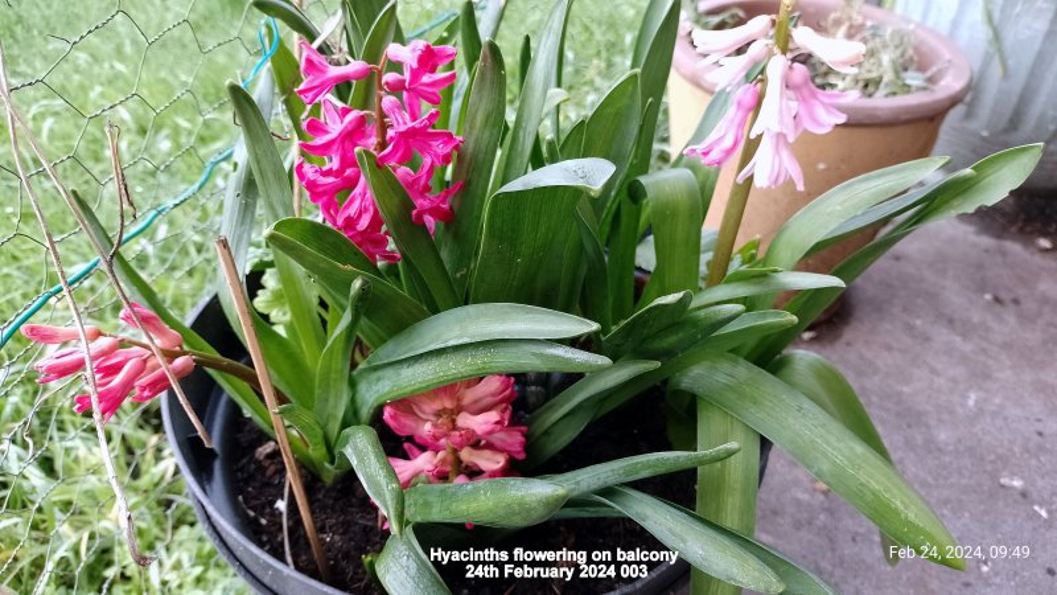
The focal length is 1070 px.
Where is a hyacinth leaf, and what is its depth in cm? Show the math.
Position in the image: (937, 208)
Opposite edges: (749, 353), (1037, 144)
Size in pixels = sqrt((1037 - 749)**2 + (353 - 144)**2) = 356 px
True size ~ 17.3 cm
Distance from the camera = focal length * true size / size in pixels = 1070 * 17.3 / 356 = 52.0 cm
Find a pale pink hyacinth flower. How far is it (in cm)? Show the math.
Position in the image: (114, 361)
Opposite edges: (38, 361), (193, 361)
Size in pixels = 193 - 38 = 155 px
True size ~ 6.5 cm
Distance from the camera = focal length * true size / size in pixels = 1070 * 6.5 / 155 = 44.9 cm
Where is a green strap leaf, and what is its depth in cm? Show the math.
Position in the image: (821, 448)
Opposite edges: (702, 358), (963, 562)
Size in pixels = sqrt((963 - 702)**2 + (562 - 358)**2) = 331 px
True size ~ 15.0 cm
Distance from the camera = focal length * true size / size in pixels = 1070 * 15.0 / 331 = 48.5 cm
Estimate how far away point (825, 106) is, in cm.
47.9
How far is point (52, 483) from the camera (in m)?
0.71
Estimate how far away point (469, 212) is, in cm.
51.4
